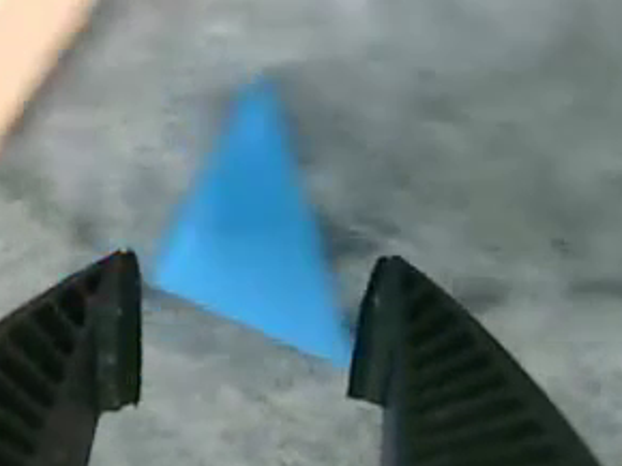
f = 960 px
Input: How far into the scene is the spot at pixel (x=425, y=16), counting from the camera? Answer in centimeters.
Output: About 13.5 cm from the camera.
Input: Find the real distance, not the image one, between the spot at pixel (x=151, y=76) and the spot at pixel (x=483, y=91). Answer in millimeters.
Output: That's roughly 48 mm.
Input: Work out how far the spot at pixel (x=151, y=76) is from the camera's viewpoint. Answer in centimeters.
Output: 13.5 cm.
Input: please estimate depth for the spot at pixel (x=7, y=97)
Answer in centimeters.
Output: I'd say 12.4 cm.
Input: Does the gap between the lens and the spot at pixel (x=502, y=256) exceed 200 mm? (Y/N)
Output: N
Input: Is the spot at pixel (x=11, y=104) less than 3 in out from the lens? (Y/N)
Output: N
